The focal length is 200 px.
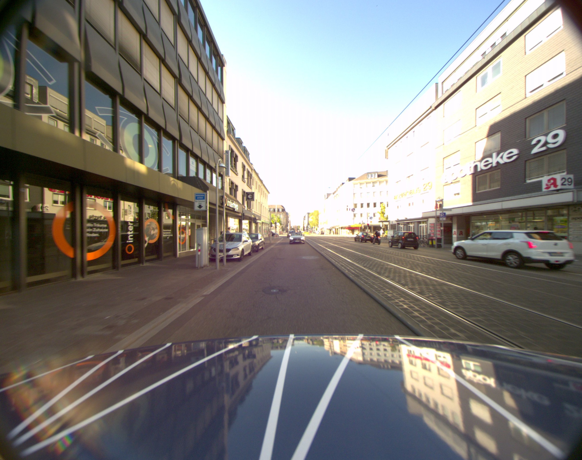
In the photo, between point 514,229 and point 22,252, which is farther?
point 514,229

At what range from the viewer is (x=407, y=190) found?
2983 centimetres

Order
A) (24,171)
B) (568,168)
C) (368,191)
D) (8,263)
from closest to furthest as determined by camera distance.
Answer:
(24,171)
(8,263)
(568,168)
(368,191)

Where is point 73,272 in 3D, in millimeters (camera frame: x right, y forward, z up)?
(-6475, 6060, -1178)

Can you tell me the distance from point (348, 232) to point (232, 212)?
2169 inches

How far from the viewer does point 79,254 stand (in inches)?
247

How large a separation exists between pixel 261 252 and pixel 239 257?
554cm

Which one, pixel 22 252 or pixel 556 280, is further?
pixel 556 280

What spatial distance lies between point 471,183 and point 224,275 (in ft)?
76.0

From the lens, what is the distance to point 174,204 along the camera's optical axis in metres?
11.4

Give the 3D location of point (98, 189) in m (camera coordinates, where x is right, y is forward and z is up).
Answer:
(-5.99, 6.33, 1.32)

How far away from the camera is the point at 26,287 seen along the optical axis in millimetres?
5204

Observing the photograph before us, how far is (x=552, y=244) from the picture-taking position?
7435 mm

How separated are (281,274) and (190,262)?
219 inches

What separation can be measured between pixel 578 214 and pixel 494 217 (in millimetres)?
8802

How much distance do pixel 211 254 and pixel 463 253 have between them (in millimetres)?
12832

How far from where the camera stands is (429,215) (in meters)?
22.7

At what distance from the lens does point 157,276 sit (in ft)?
24.5

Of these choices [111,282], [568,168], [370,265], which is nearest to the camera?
[111,282]

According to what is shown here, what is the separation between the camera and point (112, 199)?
24.4ft

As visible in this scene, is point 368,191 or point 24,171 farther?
point 368,191

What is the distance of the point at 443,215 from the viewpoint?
57.6ft

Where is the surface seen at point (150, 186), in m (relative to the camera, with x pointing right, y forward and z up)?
(-4.96, 7.17, 1.60)
